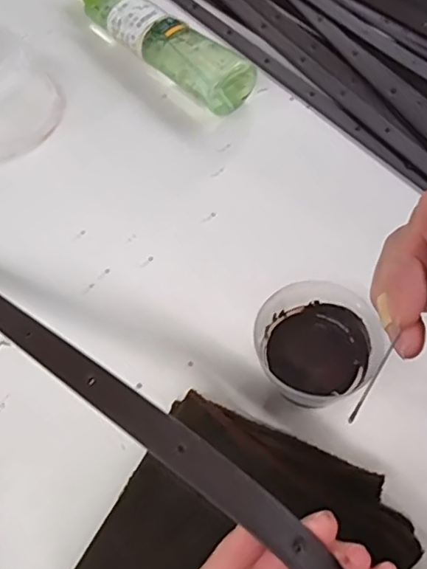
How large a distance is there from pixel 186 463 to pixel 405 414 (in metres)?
0.15

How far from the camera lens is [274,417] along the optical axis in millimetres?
314

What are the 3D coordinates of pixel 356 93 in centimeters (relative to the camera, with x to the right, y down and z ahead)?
(11.5, -15.4, 43.9)

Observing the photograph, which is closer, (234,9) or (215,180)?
(215,180)

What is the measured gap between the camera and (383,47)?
0.46 m

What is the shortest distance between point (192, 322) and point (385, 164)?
18.9 cm

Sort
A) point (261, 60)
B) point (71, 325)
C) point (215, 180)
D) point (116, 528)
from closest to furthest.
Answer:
point (116, 528)
point (71, 325)
point (215, 180)
point (261, 60)

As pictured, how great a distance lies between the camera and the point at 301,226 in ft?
1.24

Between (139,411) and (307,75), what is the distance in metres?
0.34

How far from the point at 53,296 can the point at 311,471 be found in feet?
0.62

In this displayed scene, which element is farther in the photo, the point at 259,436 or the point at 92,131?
the point at 92,131

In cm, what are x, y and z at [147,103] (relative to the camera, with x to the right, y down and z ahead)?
(-5.5, -15.0, 45.6)

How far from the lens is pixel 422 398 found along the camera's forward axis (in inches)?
12.37

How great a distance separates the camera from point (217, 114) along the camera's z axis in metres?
0.44

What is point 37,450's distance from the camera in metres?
0.32

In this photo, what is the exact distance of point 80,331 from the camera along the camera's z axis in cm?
34.3

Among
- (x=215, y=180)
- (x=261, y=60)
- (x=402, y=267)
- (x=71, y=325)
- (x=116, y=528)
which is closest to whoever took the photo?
(x=402, y=267)

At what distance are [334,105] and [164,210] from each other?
0.17 m

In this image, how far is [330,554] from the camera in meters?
0.21

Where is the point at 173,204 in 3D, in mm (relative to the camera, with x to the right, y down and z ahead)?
(-29, -58, 397)

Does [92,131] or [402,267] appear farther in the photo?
[92,131]

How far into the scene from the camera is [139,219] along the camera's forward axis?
1.281 ft

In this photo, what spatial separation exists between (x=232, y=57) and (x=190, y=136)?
70mm
